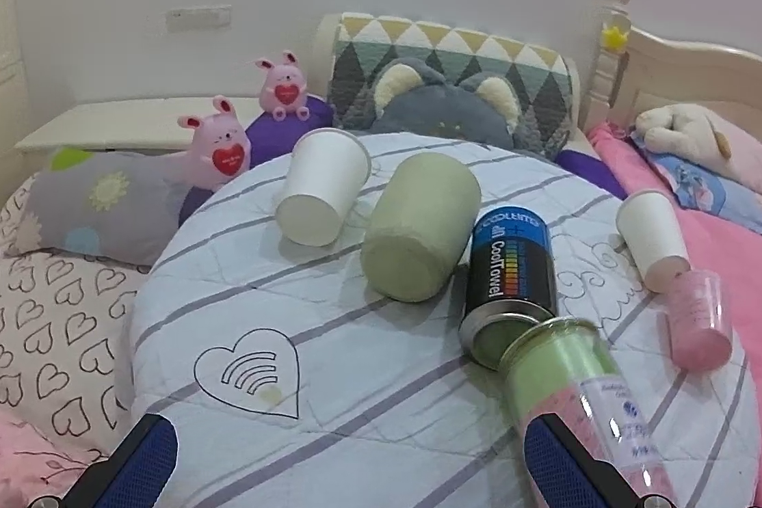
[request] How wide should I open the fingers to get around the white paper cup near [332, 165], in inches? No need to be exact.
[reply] Somewhere near 2in.
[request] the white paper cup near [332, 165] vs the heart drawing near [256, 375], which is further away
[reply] That's the white paper cup.
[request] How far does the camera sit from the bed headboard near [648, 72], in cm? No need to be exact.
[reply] Estimated at 90cm.
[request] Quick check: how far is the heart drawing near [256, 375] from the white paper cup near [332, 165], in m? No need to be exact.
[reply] I'd say 0.17m.
